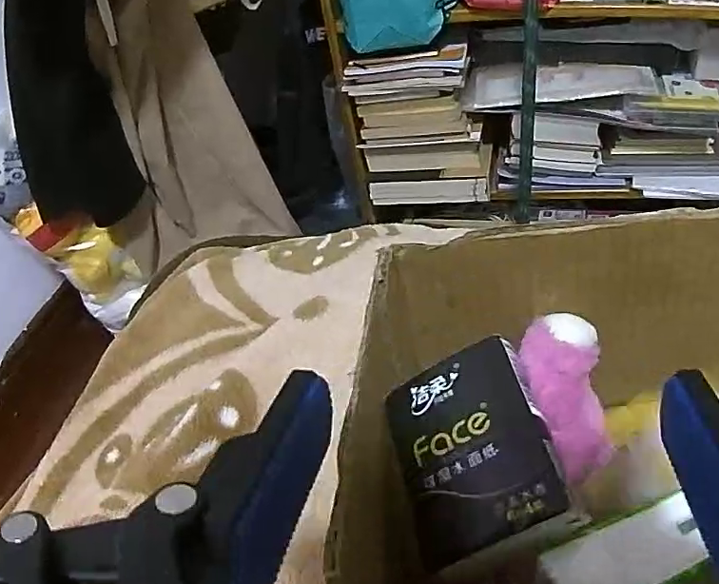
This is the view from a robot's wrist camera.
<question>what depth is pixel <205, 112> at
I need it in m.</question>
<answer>Somewhere near 0.887 metres.</answer>
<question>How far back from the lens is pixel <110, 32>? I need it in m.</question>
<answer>It's about 0.744 metres away.</answer>
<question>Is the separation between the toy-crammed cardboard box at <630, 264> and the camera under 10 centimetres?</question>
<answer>no</answer>
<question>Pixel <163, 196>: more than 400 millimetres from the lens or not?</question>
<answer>yes</answer>
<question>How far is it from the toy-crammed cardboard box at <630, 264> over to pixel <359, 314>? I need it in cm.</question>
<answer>Approximately 18.2 centimetres.</answer>
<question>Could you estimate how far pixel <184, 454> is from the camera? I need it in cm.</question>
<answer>About 30.4 centimetres from the camera.</answer>
